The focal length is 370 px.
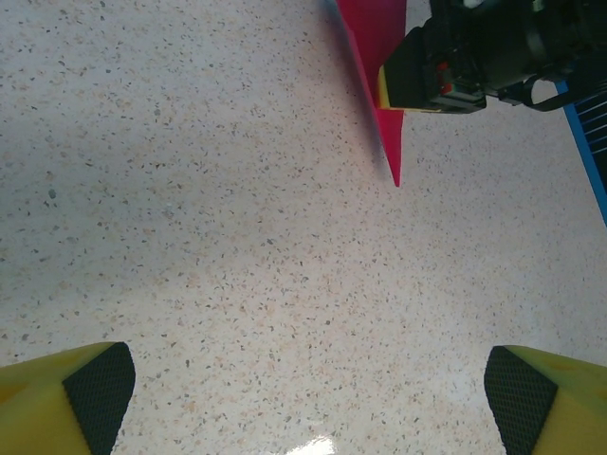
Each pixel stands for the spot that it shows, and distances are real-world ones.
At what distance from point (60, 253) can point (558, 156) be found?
634 millimetres

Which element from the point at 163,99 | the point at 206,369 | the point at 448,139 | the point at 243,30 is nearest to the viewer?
the point at 206,369

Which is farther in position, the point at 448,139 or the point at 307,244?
the point at 448,139

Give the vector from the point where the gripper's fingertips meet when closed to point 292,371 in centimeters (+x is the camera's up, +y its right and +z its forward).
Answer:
(-6.5, -0.9, 15.9)

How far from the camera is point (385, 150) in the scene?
1.081ft

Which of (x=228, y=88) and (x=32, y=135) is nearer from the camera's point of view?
(x=32, y=135)

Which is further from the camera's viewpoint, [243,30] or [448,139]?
[448,139]

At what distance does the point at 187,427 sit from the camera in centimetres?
21.1

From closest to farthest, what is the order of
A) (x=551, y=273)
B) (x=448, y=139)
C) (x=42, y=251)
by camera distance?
(x=42, y=251), (x=448, y=139), (x=551, y=273)

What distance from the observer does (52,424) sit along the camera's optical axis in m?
0.066

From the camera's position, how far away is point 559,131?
575 millimetres

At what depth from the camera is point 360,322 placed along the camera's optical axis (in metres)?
0.291

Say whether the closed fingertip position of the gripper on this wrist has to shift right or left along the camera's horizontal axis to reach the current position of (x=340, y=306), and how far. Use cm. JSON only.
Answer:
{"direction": "right", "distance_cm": 2.7}

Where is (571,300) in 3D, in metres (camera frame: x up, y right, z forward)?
(-0.092, 0.338, 0.460)

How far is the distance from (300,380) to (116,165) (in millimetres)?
186

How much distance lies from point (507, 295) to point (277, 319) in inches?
10.94

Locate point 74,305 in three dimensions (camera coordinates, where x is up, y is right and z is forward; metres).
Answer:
(-0.043, -0.125, 0.199)

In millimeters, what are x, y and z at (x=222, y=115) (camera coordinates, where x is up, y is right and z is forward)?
(84, -61, 277)

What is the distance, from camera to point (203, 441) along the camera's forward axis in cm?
21.3

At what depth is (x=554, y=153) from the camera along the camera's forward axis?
0.545 meters

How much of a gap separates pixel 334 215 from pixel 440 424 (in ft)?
0.640

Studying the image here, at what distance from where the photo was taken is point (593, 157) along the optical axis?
634mm

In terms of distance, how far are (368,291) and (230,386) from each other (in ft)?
0.431

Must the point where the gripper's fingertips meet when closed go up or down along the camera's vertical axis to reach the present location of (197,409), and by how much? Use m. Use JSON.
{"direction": "down", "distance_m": 0.074}

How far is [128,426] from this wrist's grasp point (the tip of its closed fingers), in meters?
0.160

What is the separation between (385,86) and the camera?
29.4cm

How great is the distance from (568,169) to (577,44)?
0.435m
